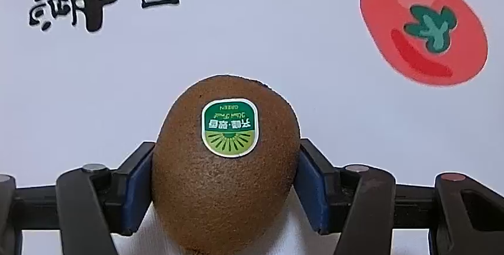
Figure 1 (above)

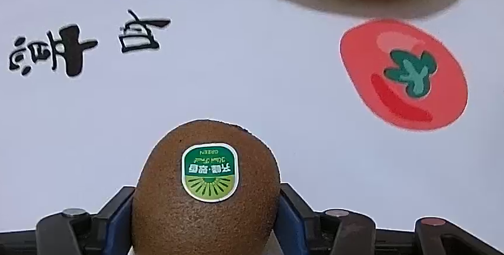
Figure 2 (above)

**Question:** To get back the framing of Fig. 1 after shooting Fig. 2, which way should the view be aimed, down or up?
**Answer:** down

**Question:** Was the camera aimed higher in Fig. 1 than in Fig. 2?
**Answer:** no

